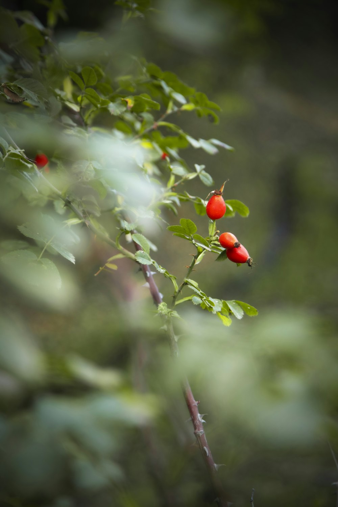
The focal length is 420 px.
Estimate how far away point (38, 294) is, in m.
0.225
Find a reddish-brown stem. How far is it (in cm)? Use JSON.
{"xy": [186, 392], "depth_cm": 26.1}
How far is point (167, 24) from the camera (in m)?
0.349
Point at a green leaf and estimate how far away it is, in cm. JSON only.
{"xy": [49, 235], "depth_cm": 25.5}
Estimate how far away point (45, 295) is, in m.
0.227
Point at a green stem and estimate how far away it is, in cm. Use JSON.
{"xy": [185, 277], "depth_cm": 25.0}
